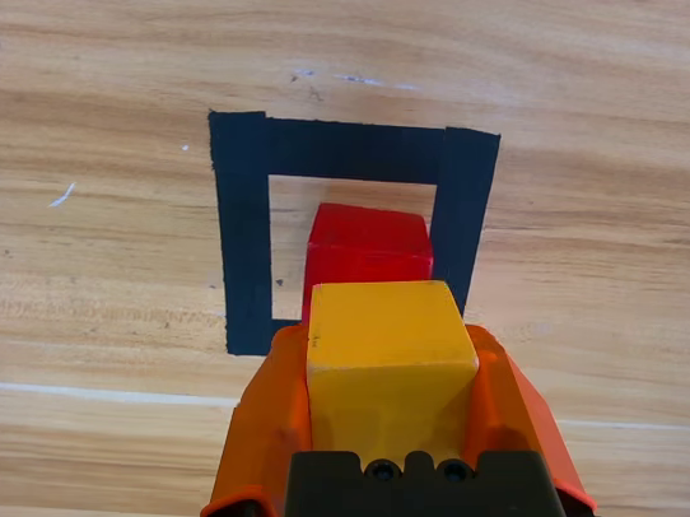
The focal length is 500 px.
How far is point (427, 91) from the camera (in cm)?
16.8
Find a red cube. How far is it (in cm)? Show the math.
Location: (367, 245)
Edges: (306, 261), (432, 269)
Size in the image = √((432 − 306)² + (269 − 261)²) = 126 px
Actual size ≈ 3.8 cm
Distance = focal length × actual size / size in the image = 500 × 3.8 / 126 = 15.1 cm
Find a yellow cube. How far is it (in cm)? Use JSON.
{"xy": [387, 358], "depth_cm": 11.6}
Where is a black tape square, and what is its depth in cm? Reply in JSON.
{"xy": [243, 229], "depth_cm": 19.5}
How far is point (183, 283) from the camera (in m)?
0.208
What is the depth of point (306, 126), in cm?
17.5
